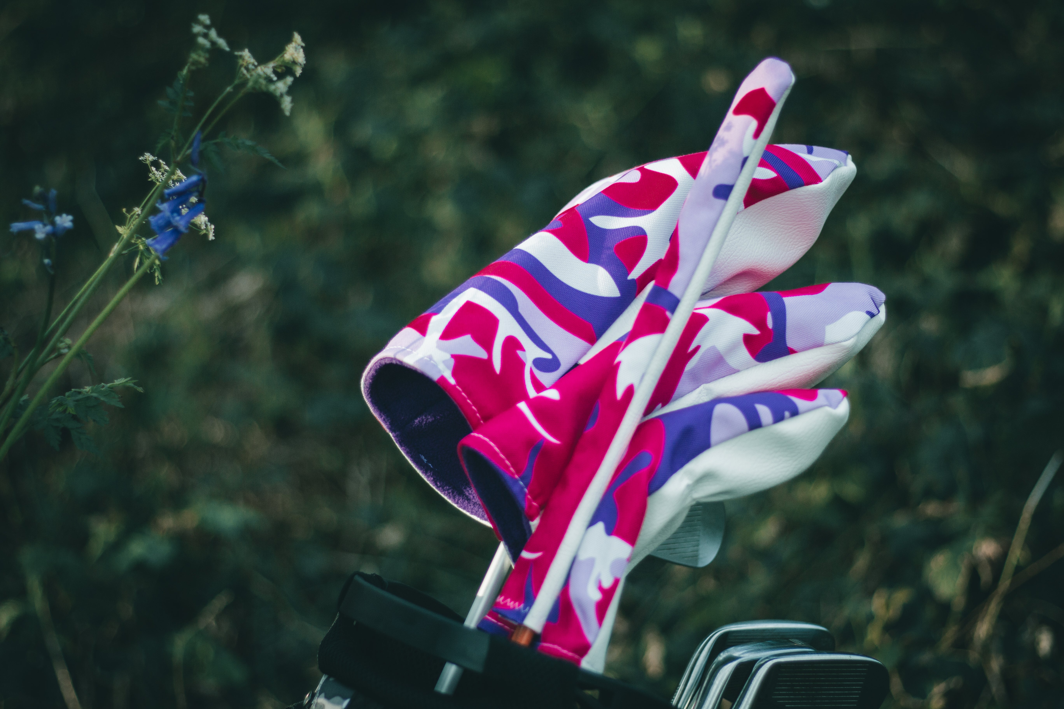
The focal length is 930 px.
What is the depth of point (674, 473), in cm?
51.9
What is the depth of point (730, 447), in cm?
52.0
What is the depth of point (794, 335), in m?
0.565
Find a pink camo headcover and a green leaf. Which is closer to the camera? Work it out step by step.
Pink camo headcover: pixel (597, 307), depth ≈ 60.1 cm
Green leaf: pixel (77, 412), depth ≈ 50.3 cm
Compare the depths: 50.3 < 60.1
Closer: green leaf
